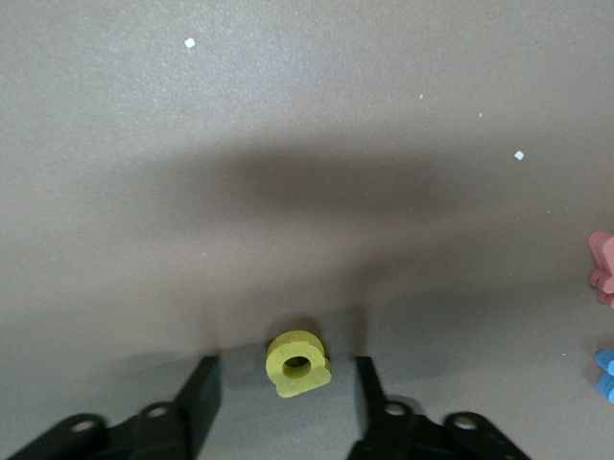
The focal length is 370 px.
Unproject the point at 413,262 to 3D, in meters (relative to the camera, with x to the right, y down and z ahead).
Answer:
(0.041, 0.011, 0.148)

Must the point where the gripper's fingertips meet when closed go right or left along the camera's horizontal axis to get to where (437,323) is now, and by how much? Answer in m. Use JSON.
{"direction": "right", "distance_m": 0.064}

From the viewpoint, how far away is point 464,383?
6.55 inches

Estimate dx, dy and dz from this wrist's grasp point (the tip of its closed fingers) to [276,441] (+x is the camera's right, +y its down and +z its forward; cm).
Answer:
(-0.5, 3.2, 0.4)

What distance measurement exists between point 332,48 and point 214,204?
0.07m

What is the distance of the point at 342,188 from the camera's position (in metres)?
0.14

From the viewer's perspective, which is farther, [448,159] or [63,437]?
[448,159]

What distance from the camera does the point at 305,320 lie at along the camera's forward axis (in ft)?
0.50

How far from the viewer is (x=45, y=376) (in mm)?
151

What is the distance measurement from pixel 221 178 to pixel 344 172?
45 millimetres

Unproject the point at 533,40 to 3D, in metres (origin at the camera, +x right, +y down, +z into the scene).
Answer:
(0.077, -0.067, 0.127)

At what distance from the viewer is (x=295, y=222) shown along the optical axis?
0.14 meters

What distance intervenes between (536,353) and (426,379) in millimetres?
51

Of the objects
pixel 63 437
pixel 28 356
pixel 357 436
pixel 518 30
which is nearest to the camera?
pixel 63 437

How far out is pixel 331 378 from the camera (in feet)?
0.53

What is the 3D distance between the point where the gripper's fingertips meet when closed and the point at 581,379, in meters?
0.14

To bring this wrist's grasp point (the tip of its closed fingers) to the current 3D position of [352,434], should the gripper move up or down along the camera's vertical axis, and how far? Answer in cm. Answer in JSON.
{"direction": "down", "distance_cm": 3.0}

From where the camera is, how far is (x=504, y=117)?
5.26 inches

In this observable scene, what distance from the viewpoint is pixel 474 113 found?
5.21 inches

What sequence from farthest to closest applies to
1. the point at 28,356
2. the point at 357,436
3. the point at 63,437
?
the point at 357,436, the point at 28,356, the point at 63,437

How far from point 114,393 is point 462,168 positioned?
0.17 metres

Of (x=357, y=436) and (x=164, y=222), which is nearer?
(x=164, y=222)

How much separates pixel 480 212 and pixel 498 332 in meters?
0.06

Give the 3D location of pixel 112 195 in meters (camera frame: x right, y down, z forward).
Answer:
(-0.070, -0.014, 0.132)

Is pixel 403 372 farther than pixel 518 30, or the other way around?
pixel 403 372

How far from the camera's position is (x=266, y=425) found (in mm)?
166

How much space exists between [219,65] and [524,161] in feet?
0.38
